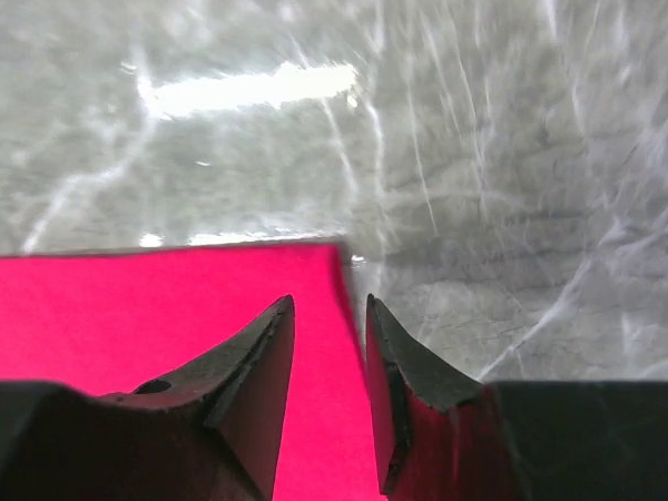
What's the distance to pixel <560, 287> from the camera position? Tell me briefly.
The distance from the camera to pixel <560, 287> is 5.8 inches.
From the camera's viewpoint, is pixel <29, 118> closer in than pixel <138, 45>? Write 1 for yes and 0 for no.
0
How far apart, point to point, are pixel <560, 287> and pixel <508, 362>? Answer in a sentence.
The direct distance between pixel <560, 287> and pixel <508, 362> works out to 1.4 inches.
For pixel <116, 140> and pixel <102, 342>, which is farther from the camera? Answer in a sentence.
Comparing pixel <102, 342> and pixel <116, 140>, the more distant object is pixel <102, 342>.
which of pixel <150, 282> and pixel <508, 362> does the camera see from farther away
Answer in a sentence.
When pixel <150, 282> and pixel <508, 362> are compared by camera distance, the farther is pixel <150, 282>.
